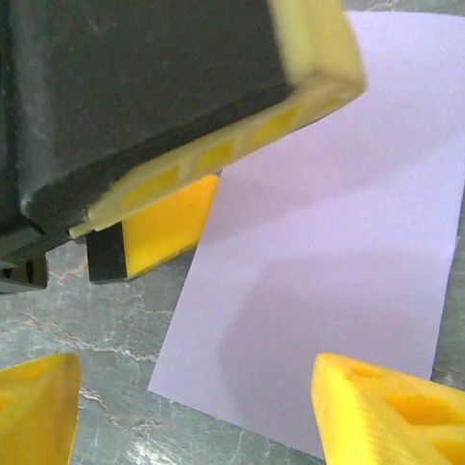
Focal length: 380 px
**Question:** how far are the fingertips from the paper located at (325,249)? (Unit: centimeters) Leave out the unit.
**Answer:** 10.1

